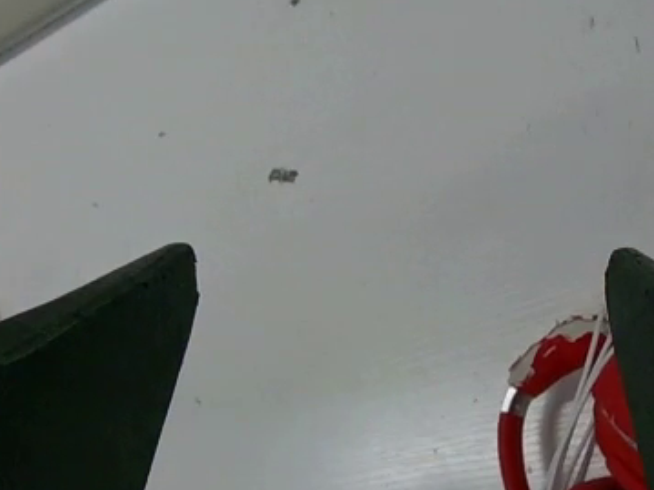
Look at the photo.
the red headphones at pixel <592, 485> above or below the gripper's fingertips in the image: below
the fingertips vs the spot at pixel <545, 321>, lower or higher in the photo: higher
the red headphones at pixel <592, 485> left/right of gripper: right
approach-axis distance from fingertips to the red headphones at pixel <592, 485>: 2 cm
